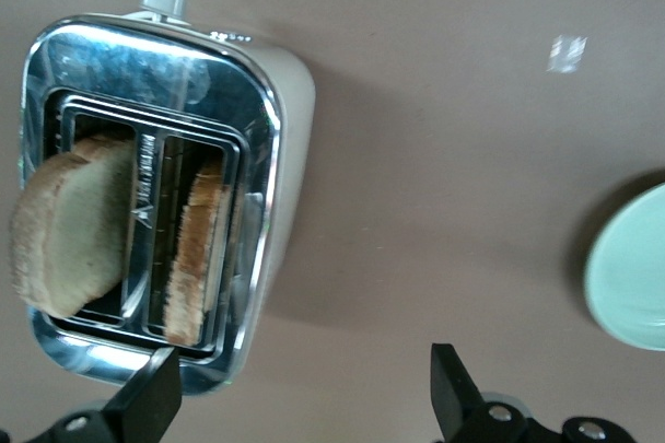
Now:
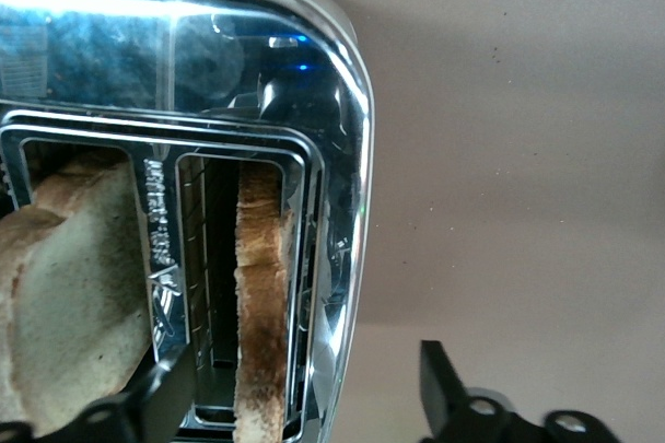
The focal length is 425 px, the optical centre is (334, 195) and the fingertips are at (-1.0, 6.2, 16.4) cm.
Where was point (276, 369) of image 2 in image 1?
[198, 266]
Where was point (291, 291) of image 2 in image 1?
[217, 226]
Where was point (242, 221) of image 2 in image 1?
[198, 183]
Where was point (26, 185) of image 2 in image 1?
[70, 141]
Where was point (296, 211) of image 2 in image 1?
[231, 180]
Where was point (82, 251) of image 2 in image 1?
[95, 186]
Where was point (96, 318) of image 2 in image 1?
[93, 236]
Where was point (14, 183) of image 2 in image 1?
[64, 139]
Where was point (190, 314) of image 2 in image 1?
[155, 246]
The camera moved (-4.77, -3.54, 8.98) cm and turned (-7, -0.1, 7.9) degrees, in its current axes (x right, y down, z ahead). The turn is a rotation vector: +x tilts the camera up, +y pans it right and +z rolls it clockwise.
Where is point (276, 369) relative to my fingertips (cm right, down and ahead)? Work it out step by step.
Same point in image 1: (198, 266)
Lens distortion: small
With the camera's turn undone = (198, 266) rotated by (7, 0.1, -7.9) degrees = (208, 231)
Shift in y = 231 - 369 = -138 px
Pixels from centre = 231 - 195 = 36 px
Depth = (focal length * move down - pixels from centre * move ahead) / shift = (425 * (-3.54) - 36 * 8.98) / (-138) = (-1504.5 - 323.28) / (-138) = -1827.78 / (-138) = 13.2 cm
Right of the camera = (x - centre x) * depth / focal length = (276 - 334) * 13.2 / 425 = -1.8 cm
Down from the camera = (y - centre y) * depth / focal length = (369 - 195) * 13.2 / 425 = 5.4 cm
From the fingertips = (right, down, depth) - fingertips = (-1.8, 5.4, 13.2) - (-1.0, 6.2, 16.4) = (-0.8, -0.8, -3.2) cm
If I closed now, would that point be between the fingertips? maybe
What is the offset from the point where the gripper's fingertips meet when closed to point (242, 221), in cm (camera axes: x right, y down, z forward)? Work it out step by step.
Same point in image 1: (198, 183)
Lens distortion: small
With the camera's turn undone = (198, 183) rotated by (7, 0.1, -7.9) degrees = (194, 150)
Shift in y = 150 - 221 = -71 px
Pixels from centre = 150 - 195 = -45 px
Depth = (focal length * move down - pixels from centre * move ahead) / shift = (425 * (-3.54) - (-45) * 8.98) / (-71) = (-1504.5 - (-404.1)) / (-71) = -1100.4 / (-71) = 15.5 cm
Right of the camera = (x - centre x) * depth / focal length = (242 - 334) * 15.5 / 425 = -3.4 cm
Down from the camera = (y - centre y) * depth / focal length = (221 - 195) * 15.5 / 425 = 0.9 cm
From the fingertips = (right, down, depth) - fingertips = (-3.4, 0.9, 15.5) - (-1.0, 6.2, 16.4) = (-2.4, -5.3, -0.9) cm
If I closed now, would that point be between the fingertips? no
